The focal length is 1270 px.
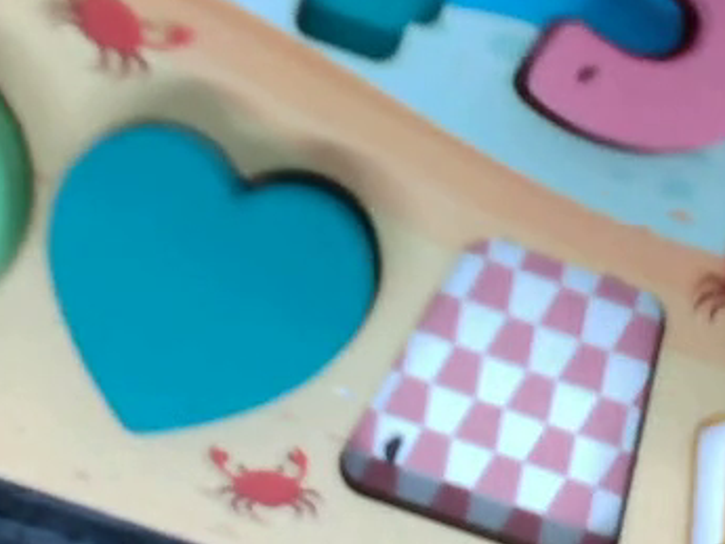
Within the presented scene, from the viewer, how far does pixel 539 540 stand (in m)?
0.148

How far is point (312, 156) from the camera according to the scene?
0.138 metres

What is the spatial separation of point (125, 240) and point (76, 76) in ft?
0.062

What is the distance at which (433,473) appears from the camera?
14.7 centimetres

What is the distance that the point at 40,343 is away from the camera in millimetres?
144

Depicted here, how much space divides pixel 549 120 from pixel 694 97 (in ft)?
0.050

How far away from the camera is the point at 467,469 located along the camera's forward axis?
0.482 feet

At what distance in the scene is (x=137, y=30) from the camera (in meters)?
0.137

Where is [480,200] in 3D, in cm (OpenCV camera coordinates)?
(1.3, -0.8, 13.7)

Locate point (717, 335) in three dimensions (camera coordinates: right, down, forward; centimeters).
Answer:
(3.9, 0.7, 13.8)

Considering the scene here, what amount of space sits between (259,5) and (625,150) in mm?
42

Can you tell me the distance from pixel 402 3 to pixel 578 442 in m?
0.053

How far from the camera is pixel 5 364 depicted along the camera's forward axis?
145mm

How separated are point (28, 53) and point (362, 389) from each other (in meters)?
0.051

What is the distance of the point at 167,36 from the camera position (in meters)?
0.137

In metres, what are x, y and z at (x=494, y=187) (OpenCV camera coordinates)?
(0.014, -0.009, 0.137)

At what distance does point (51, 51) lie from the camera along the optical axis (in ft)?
0.454

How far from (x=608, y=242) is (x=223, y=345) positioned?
43 millimetres
